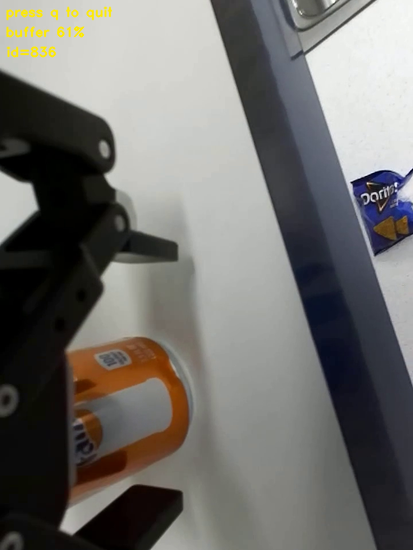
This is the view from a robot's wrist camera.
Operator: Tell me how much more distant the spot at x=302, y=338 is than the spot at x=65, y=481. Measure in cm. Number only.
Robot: 5.3
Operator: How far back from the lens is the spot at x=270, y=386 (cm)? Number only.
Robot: 15.1
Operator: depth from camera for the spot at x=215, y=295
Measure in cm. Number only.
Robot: 16.4
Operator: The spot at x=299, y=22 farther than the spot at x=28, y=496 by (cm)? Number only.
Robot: 75.8
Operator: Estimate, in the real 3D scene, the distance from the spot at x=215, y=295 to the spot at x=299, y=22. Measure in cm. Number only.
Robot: 85.6
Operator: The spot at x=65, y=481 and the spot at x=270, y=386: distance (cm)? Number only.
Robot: 8.2
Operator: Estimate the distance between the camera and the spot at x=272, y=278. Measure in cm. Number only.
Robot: 14.8
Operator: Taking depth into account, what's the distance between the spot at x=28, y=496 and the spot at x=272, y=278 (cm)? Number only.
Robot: 9.9
